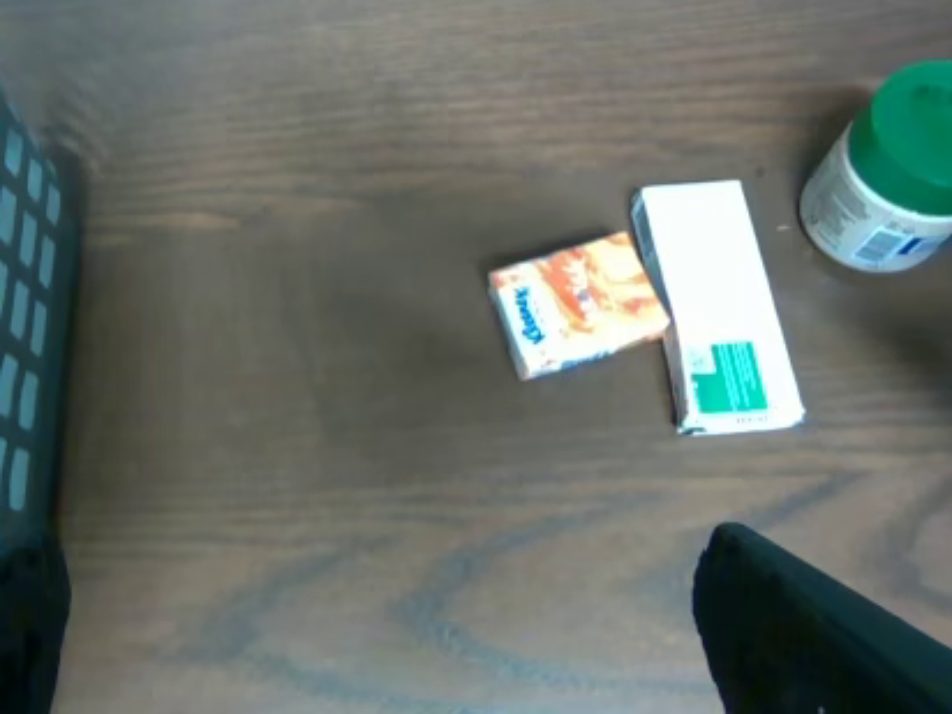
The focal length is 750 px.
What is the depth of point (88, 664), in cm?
35.0
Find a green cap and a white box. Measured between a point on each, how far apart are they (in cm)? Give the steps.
Green cap: pixel (946, 139), depth ≈ 31.2 cm
White box: pixel (735, 393), depth ≈ 34.1 cm
Gap across the image ≈ 13.4 cm
Depth gap = 34.1 - 31.2 = 2.9 cm
Total distance = sqrt(gap across the image^2 + depth gap^2) = sqrt(13.4^2 + 2.9^2) = 13.7 cm
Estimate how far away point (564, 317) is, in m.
0.358
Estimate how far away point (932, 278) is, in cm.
37.2
